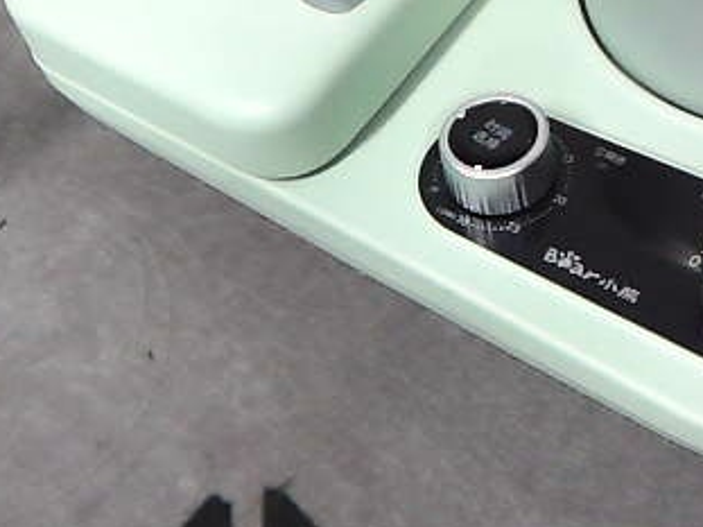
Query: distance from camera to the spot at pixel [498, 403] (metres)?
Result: around 0.352 metres
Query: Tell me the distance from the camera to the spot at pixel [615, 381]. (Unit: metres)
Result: around 0.291 metres
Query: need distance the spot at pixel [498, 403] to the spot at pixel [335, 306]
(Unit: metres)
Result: around 0.073 metres
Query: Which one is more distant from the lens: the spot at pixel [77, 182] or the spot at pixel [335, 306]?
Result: the spot at pixel [77, 182]
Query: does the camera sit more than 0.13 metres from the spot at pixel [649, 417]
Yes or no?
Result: yes
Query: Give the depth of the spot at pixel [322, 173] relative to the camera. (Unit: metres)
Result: around 0.348 metres
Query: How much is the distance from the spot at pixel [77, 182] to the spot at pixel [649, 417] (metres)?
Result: around 0.272 metres
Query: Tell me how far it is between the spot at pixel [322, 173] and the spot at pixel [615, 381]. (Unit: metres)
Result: around 0.119 metres
